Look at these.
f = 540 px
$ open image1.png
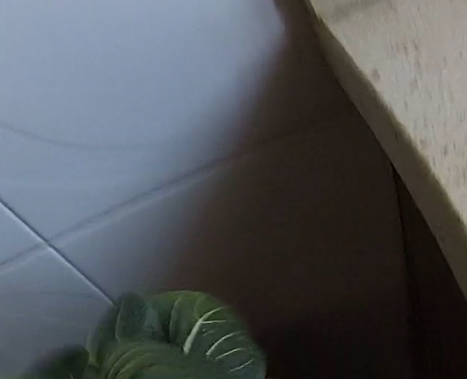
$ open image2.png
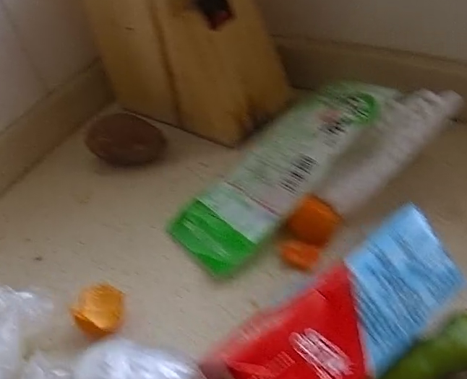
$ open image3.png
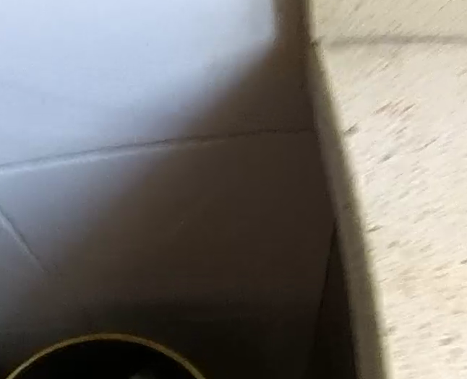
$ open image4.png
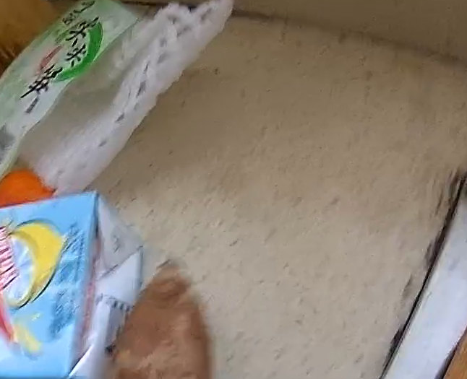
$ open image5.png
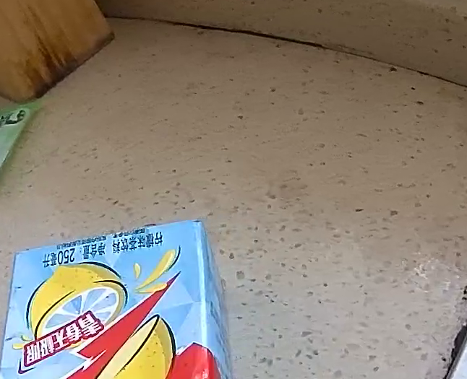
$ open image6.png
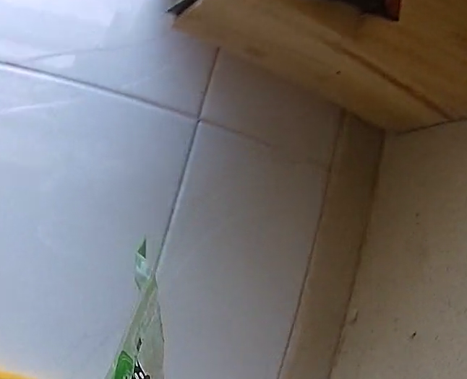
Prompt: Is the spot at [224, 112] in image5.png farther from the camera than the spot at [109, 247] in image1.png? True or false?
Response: False

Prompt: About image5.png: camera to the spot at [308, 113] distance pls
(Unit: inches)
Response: 9.7

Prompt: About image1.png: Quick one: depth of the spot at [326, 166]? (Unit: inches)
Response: 13.3

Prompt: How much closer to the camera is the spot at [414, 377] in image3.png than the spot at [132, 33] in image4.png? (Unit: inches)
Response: 2.8

